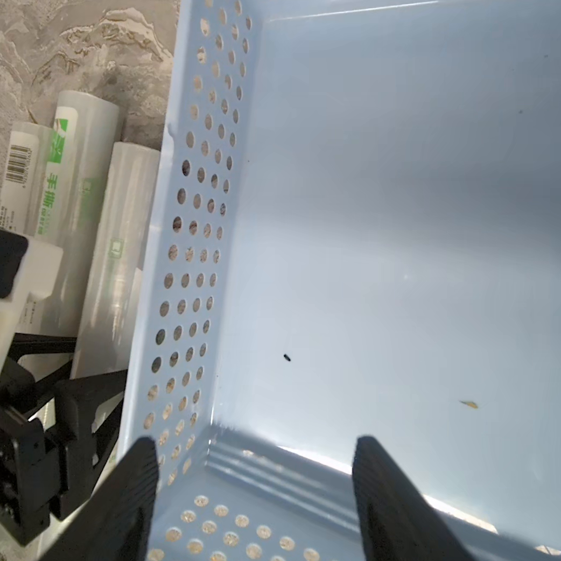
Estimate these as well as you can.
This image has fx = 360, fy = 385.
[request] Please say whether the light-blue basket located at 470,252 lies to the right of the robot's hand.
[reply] Yes.
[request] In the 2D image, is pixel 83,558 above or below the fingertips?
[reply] Below.
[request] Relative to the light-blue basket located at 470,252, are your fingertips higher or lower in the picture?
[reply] Lower.
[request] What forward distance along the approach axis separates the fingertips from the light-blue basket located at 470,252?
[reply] Around 120 millimetres.
